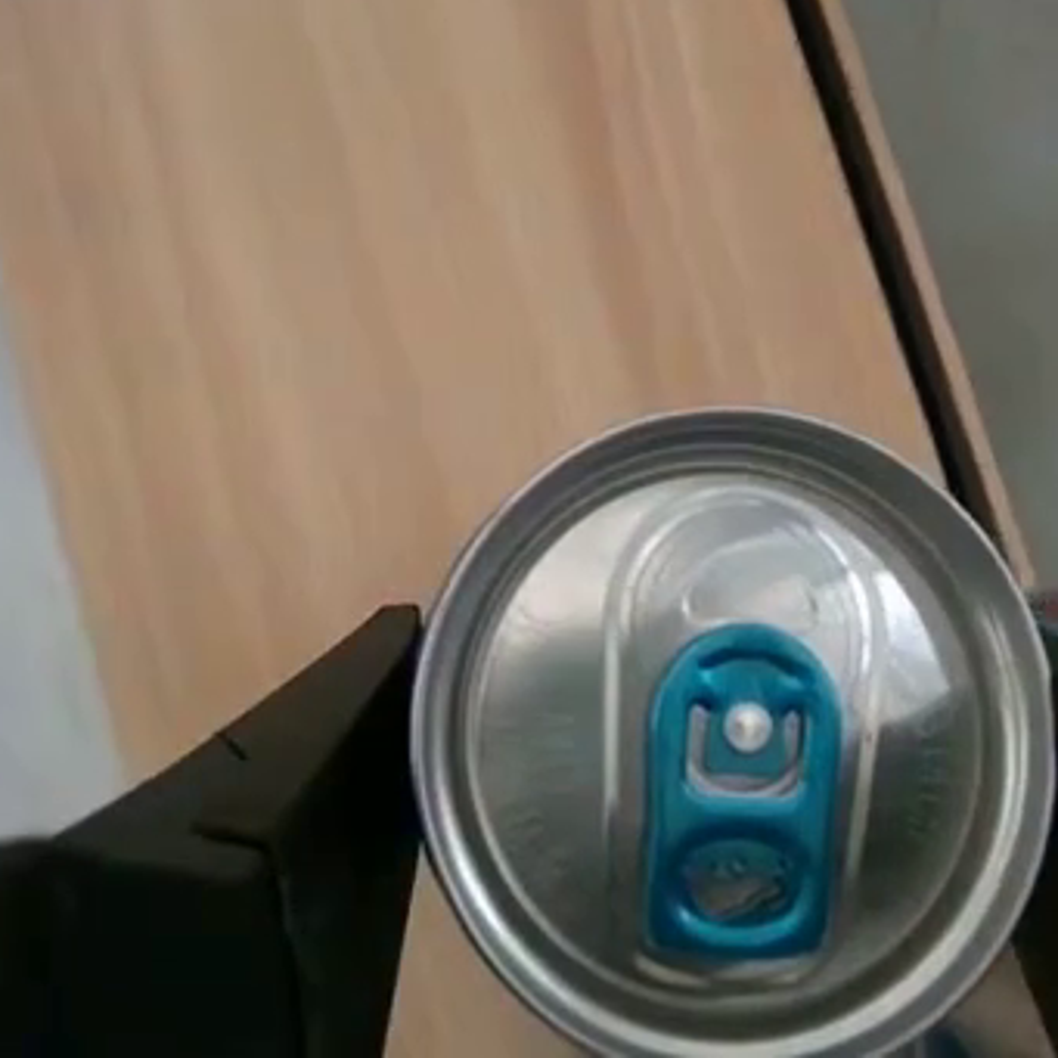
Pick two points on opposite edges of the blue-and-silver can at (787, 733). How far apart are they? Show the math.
Real span ≈ 5.3 cm
Opposite edges: (414, 733), (1050, 733)
Apparent span = 1050 − 414 = 636 px
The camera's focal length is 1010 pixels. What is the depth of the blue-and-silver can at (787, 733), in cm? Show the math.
Depth = focal length × real span / apparent span = 1010 × 5.3 / 636 = 8.4 cm
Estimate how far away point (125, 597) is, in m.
0.210
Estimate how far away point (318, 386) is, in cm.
22.2
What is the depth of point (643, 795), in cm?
8.1
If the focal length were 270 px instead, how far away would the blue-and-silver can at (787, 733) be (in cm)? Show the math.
Depth = focal length × real span / apparent span = 270 × 5.3 / 636 = 2.2 cm
